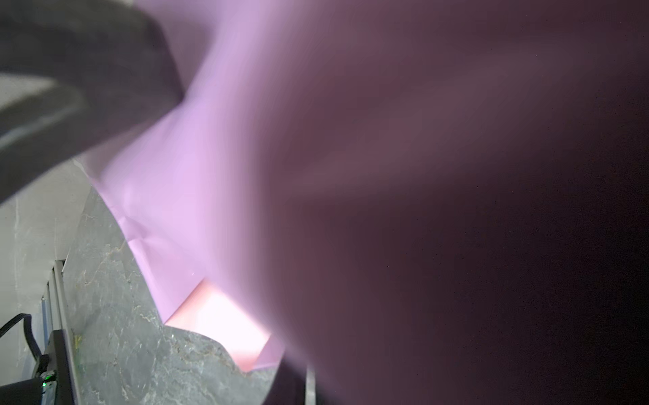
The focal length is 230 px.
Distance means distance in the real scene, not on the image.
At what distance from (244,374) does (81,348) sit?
0.974 feet

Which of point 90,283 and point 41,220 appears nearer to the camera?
point 90,283

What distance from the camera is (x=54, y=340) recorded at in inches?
12.38

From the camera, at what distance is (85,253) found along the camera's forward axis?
35.5 centimetres

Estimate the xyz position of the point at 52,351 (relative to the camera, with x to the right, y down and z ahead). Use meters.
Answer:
(-0.352, 0.190, 0.308)

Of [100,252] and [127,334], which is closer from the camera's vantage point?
[127,334]

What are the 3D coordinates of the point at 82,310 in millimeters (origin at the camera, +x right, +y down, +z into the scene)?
(-307, 135, 304)

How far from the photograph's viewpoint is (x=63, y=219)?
1.543ft

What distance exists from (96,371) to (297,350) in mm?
291

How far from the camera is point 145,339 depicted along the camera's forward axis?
18.7 centimetres

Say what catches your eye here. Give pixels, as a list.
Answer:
- paper [183,176]

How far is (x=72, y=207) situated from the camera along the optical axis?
0.476 metres

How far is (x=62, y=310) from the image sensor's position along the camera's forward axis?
36.3cm

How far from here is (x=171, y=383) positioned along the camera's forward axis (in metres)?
0.153

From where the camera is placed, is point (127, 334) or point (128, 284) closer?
point (127, 334)

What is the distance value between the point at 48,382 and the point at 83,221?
9.52 inches

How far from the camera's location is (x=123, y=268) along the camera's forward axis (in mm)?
246

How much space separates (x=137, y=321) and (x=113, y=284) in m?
0.090
